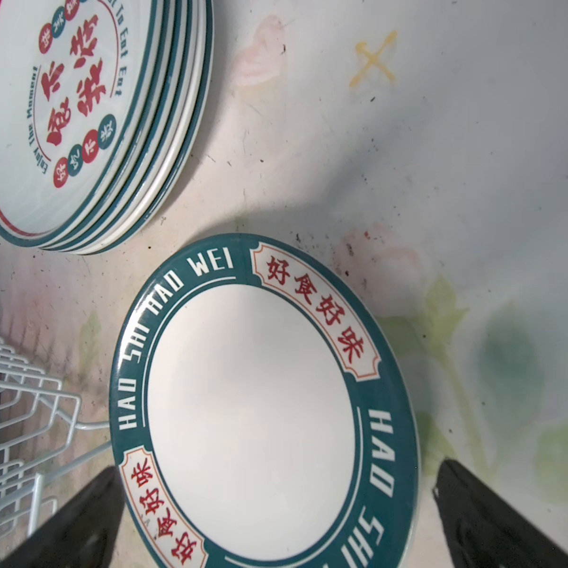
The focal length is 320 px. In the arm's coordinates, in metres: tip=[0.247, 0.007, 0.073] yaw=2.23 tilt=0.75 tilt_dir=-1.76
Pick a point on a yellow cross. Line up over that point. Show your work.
Yellow cross: pixel (390, 38)
Where the gripper would land: (331, 433)
Error right in the image ≈ 0.025 m
Error up in the image ≈ 0.161 m
Image right, in the arm's axes = (cos(yaw), sin(yaw)) = (cos(2.23), sin(2.23)) = (-0.612, 0.790)
Image up, in the arm's axes = (-sin(yaw), cos(yaw)) = (-0.790, -0.612)
Move = error right · image right + error up · image up = 0.025 · (-0.612, 0.790) + 0.161 · (-0.790, -0.612) = (-0.142, -0.079) m
New position = tip + move = (0.247, 0.007) + (-0.142, -0.079) = (0.105, -0.072) m
Distance to move = √((-0.142)² + (-0.079)²) = 0.162 m
Lined up before the move (within 0.02 m)? 0.162 ≥ 0.02, so no
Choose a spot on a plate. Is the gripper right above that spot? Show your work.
Plate: pixel (267, 458)
Where the gripper would land: (331, 433)
Error right in the image ≈ -0.035 m
Error up in the image ≈ -0.017 m
Image right, in the arm's axes = (cos(yaw), sin(yaw)) = (cos(2.23), sin(2.23)) = (-0.612, 0.790)
Image up, in the arm's axes = (-sin(yaw), cos(yaw)) = (-0.790, -0.612)
Move = error right · image right + error up · image up = -0.035 · (-0.612, 0.790) + (-0.017) · (-0.790, -0.612) = (0.035, -0.017) m
New position = tip + move = (0.247, 0.007) + (0.035, -0.017) = (0.282, -0.010) m
Distance to move = √(0.035² + (-0.017)²) = 0.039 m
Lined up (within 0.02 m)? 0.039 ≥ 0.02, so no
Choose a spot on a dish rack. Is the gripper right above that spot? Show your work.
Dish rack: pixel (18, 407)
Where the gripper would land: (331, 433)
Error right in the image ≈ -0.323 m
Error up in the image ≈ -0.031 m, after correcting for the viewing angle (in raw pixels, the point is above the landing spot)
Image right, in the arm's axes = (cos(yaw), sin(yaw)) = (cos(2.23), sin(2.23)) = (-0.612, 0.790)
Image up, in the arm's axes = (-sin(yaw), cos(yaw)) = (-0.790, -0.612)
Move = error right · image right + error up · image up = -0.323 · (-0.612, 0.790) + (-0.031) · (-0.790, -0.612) = (0.222, -0.236) m
New position = tip + move = (0.247, 0.007) + (0.222, -0.236) = (0.469, -0.229) m
Distance to move = √(0.222² + (-0.236)²) = 0.324 m
Lined up (within 0.02 m)? 0.324 ≥ 0.02, so no
